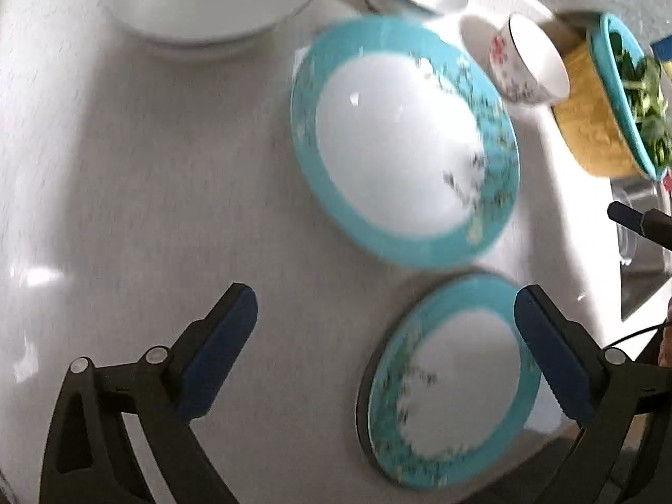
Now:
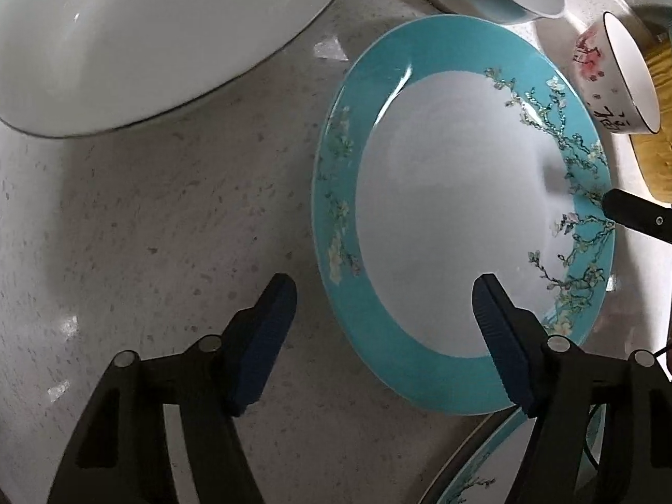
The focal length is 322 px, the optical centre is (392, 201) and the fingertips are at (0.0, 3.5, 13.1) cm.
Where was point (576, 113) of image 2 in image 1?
[481, 82]
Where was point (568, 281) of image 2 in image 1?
[481, 200]
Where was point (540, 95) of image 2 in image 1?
[451, 69]
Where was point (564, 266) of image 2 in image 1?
[477, 191]
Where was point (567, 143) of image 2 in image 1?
[475, 103]
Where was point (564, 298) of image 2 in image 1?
[477, 211]
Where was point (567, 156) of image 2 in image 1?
[476, 113]
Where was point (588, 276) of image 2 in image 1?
[498, 198]
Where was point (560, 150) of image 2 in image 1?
[470, 108]
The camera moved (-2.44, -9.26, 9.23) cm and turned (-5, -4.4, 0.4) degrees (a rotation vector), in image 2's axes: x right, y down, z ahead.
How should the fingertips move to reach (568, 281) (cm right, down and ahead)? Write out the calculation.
Same point in image 1: (481, 200)
Lens distortion: too large to triangulate
Depth by eye ≈ 20.1 cm
Right of the camera ≈ 12.7 cm
Down from the camera ≈ 5.7 cm
From the fingertips = (right, down, depth) − fingertips = (12.7, 5.7, 20.1) − (0.0, 3.5, 13.1) = (12.7, 2.2, 7.0) cm
Between the fingers? no
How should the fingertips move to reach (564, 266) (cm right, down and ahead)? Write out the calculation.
Same point in image 1: (477, 191)
Lens distortion: too large to triangulate
Depth by eye ≈ 20.5 cm
Right of the camera ≈ 12.4 cm
Down from the camera ≈ 4.7 cm
From the fingertips = (right, down, depth) − fingertips = (12.4, 4.7, 20.5) − (0.0, 3.5, 13.1) = (12.4, 1.2, 7.4) cm
Between the fingers? no
